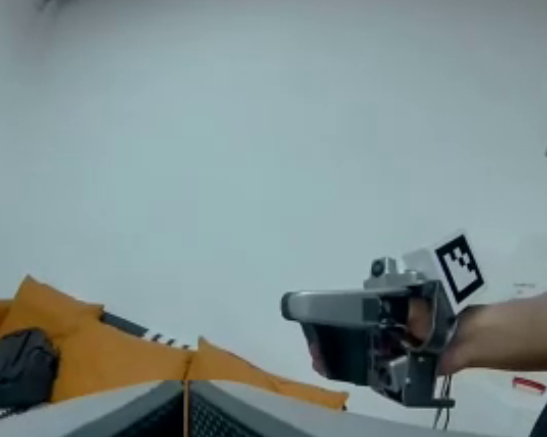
Could you estimate how far the soft black backpack at column 9, row 366 is from the camera (centimeters)? Round it. Say it as you would aloud. Answer: Seventy-one centimetres.
Which lies at the greater depth: point column 227, row 211 or point column 115, row 1? Answer: Point column 115, row 1.
Tell me the distance from the camera to point column 443, row 74. Measure in centimeters. Round it. Say it as you would aloud. Answer: One hundred twenty-nine centimetres.
